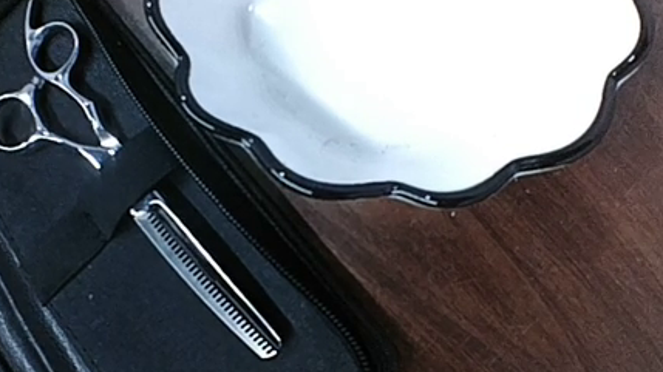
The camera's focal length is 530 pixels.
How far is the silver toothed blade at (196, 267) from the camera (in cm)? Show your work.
True span: about 6.6 cm
Edge pixels: (140, 201), (273, 356)
Span in the image = sqrt((273 - 140)^2 + (356 - 201)^2) = 204 px
Distance from the camera = focal length * true span / span in the image = 530 * 6.6 / 204 = 17.1 cm
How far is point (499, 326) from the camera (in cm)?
15.5
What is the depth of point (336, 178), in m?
0.128
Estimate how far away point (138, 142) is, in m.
0.169
